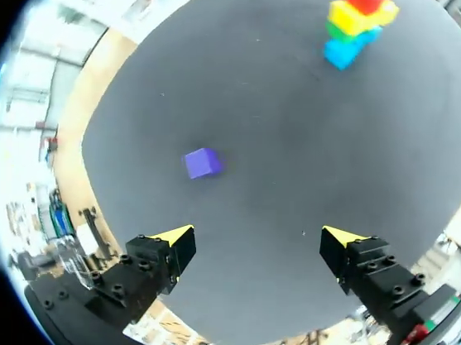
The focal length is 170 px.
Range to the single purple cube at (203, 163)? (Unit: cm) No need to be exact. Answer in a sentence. The single purple cube at (203, 163) is at a depth of 19 centimeters.
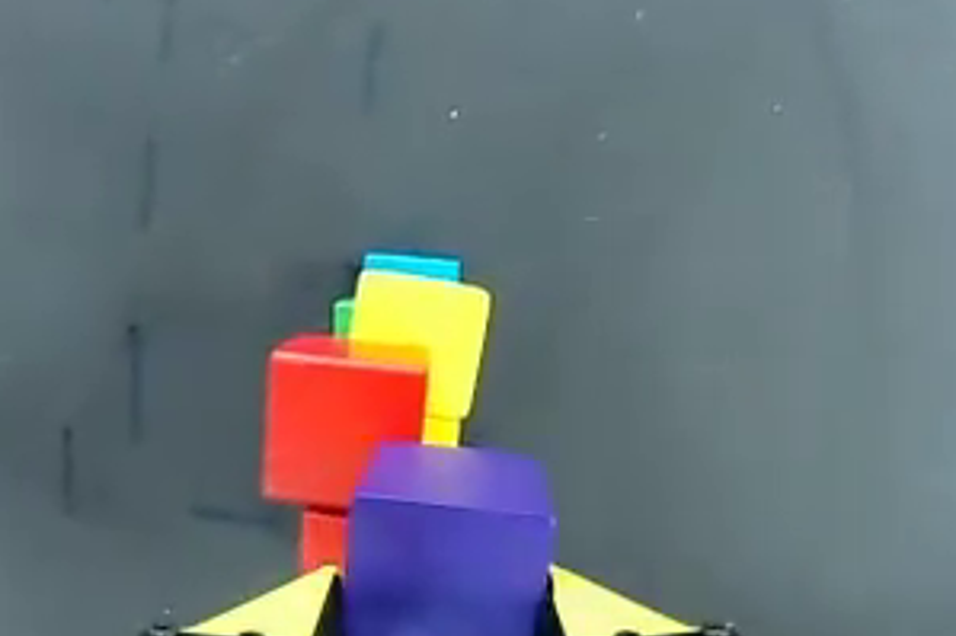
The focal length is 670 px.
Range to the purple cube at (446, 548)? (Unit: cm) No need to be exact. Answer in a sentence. The purple cube at (446, 548) is at a depth of 10 centimeters.
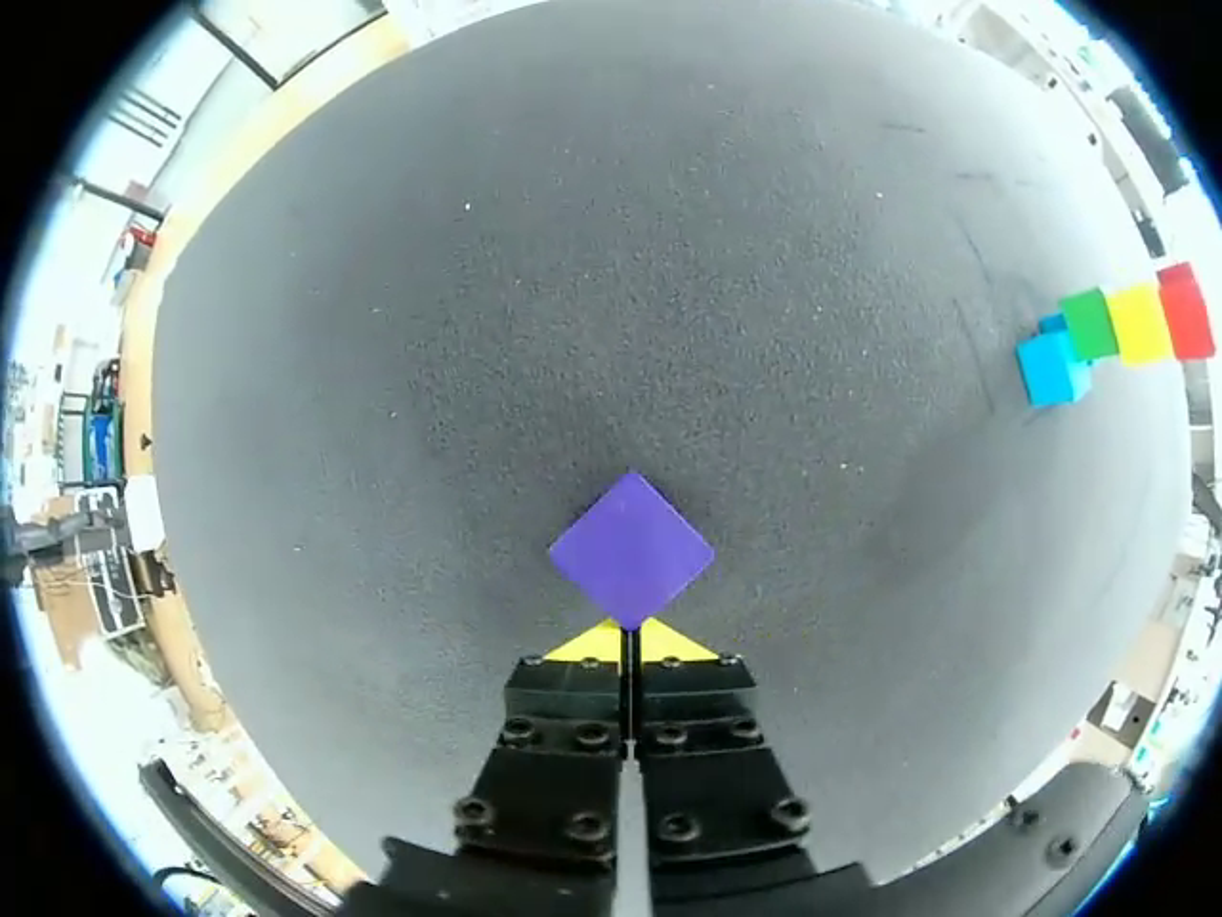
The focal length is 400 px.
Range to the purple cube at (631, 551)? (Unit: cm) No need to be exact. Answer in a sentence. The purple cube at (631, 551) is at a depth of 10 centimeters.
